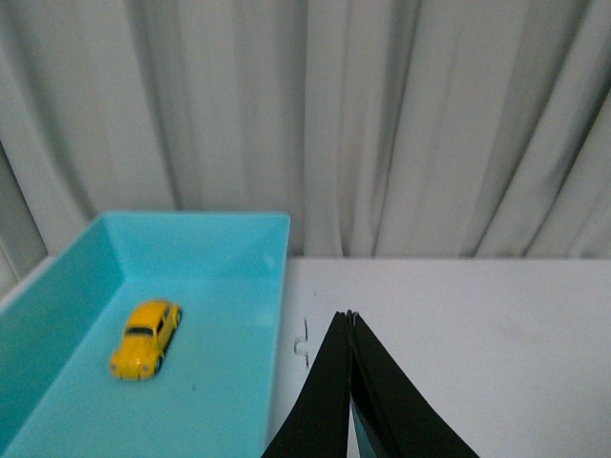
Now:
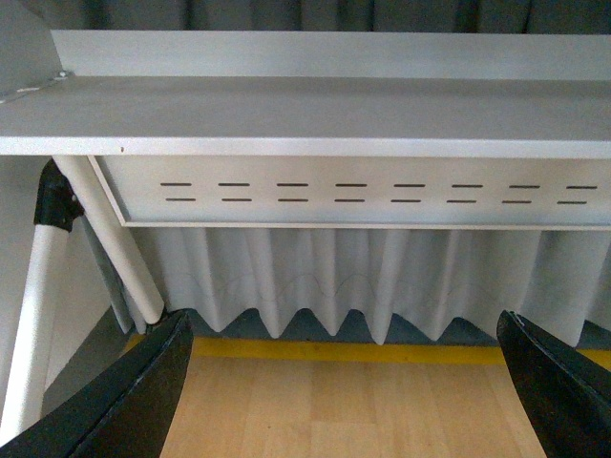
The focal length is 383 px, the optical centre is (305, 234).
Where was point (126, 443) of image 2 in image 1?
on the gripper
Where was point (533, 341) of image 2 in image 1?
on the gripper
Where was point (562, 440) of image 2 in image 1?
on the gripper
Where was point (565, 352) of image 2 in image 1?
on the gripper
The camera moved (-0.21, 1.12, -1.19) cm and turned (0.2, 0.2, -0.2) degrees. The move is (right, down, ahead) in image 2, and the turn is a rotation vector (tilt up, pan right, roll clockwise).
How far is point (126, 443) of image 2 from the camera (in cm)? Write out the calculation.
Match in image 1: it moves with the camera, so can't triangulate
Estimated depth ≈ 7.1 cm
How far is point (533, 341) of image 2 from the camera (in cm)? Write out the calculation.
Match in image 1: it moves with the camera, so can't triangulate
Estimated depth ≈ 8.4 cm
